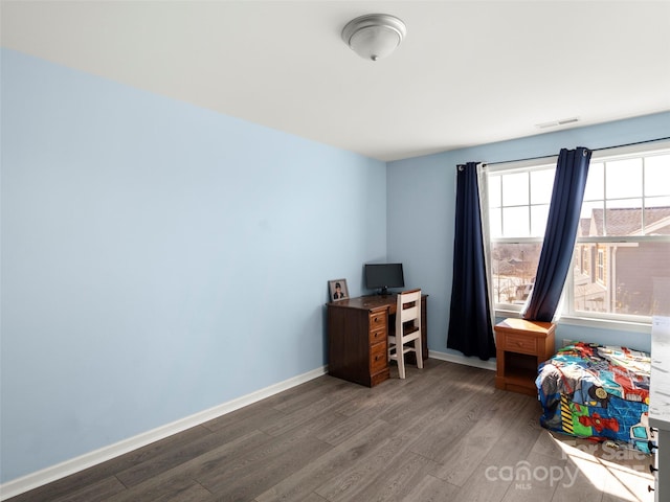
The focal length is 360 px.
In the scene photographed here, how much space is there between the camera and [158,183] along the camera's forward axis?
2611 millimetres

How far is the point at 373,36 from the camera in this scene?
1.81 meters

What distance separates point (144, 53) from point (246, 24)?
707mm

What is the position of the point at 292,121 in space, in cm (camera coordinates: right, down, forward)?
(-38, -116, 322)

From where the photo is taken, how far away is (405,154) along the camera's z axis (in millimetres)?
4387

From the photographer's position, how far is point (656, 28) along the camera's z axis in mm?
1844

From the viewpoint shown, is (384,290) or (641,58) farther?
(384,290)

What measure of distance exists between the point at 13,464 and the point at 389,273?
3.66 m

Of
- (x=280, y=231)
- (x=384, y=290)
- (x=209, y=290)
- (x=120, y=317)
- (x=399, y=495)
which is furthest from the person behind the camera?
(x=384, y=290)

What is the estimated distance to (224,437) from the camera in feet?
8.62

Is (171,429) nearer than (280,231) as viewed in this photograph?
Yes

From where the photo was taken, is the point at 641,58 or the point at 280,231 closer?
the point at 641,58

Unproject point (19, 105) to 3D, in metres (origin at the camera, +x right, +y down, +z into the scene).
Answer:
(-1.79, -0.83, 2.04)

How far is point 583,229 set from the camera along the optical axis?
3.48 m

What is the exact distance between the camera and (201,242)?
2.86 meters

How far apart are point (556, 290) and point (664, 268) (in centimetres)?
82

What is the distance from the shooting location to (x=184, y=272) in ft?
9.04

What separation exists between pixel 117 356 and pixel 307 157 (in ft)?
8.01

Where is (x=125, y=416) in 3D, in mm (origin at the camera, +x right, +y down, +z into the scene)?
(-1416, 1119, 2432)

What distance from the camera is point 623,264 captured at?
329 cm

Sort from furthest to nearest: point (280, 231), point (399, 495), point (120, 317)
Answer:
1. point (280, 231)
2. point (120, 317)
3. point (399, 495)

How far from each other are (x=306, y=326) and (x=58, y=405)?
2.07 metres

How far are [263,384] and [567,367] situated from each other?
8.29 feet
